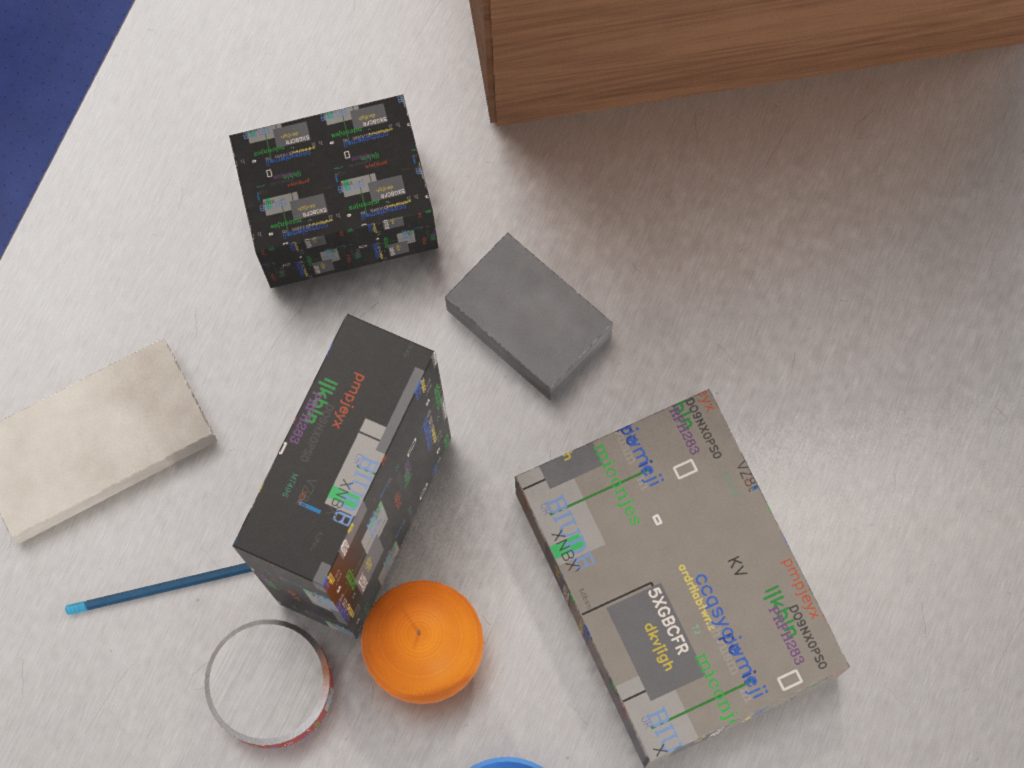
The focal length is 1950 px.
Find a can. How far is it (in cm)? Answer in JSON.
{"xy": [269, 683], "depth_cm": 131.8}
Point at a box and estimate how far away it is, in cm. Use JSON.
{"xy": [679, 577], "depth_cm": 131.0}
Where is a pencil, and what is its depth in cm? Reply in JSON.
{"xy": [157, 588], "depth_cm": 136.5}
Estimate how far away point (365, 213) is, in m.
1.360
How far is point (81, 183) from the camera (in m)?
1.455
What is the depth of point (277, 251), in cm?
136.2
